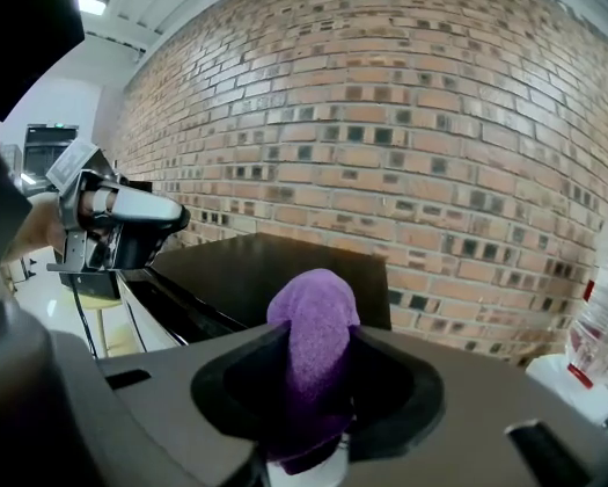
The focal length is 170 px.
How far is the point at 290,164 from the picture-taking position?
1.620 ft

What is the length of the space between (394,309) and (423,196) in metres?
0.324

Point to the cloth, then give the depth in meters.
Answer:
(314, 321), 0.095 meters

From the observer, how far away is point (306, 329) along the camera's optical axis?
0.094m

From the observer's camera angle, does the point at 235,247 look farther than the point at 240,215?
No

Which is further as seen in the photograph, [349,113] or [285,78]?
[285,78]

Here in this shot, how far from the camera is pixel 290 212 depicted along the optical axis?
527 mm

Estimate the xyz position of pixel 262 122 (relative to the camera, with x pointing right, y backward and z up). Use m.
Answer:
(-0.145, -0.503, 0.400)

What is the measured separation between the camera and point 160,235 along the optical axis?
19.1 centimetres

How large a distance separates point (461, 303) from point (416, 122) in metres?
0.507

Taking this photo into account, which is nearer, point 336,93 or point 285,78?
point 336,93

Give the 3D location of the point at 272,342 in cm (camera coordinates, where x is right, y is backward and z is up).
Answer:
(-1.6, -8.2, -5.0)

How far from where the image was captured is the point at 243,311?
192mm

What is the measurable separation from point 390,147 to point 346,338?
17.79 inches

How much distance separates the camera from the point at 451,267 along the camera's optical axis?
1.210 ft

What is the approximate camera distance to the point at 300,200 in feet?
1.655

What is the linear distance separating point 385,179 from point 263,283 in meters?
0.374

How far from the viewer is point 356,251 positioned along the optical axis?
18.39 inches
